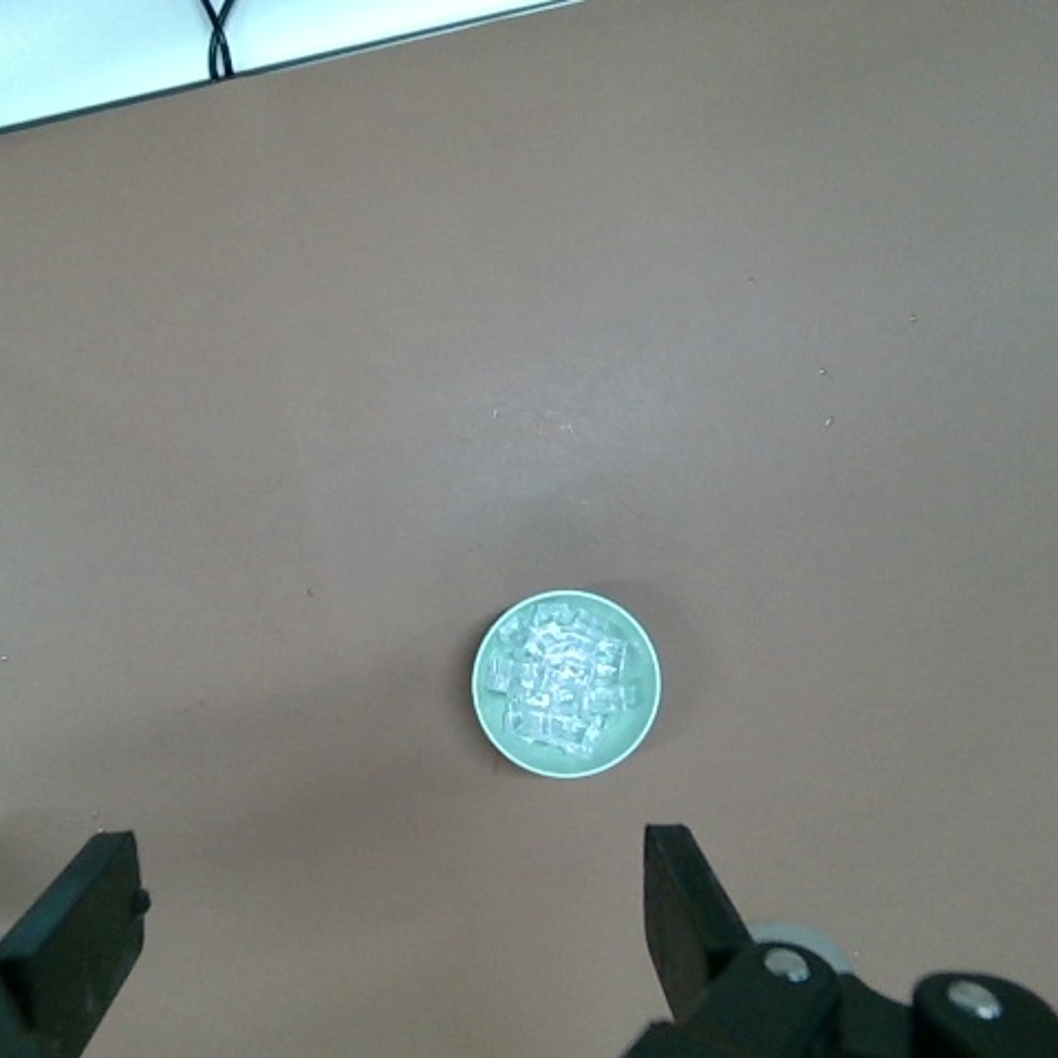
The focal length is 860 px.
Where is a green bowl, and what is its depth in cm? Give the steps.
Pixel: (624, 732)
Opposite edges: (472, 684), (660, 684)
Size in pixels = 660 - 472 = 188 px
Actual size ~ 13.5 cm
Distance = focal length * actual size / size in pixels = 860 * 13.5 / 188 = 61.8 cm
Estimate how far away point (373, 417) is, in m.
0.66
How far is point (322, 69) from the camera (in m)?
0.66
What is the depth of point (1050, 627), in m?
0.66
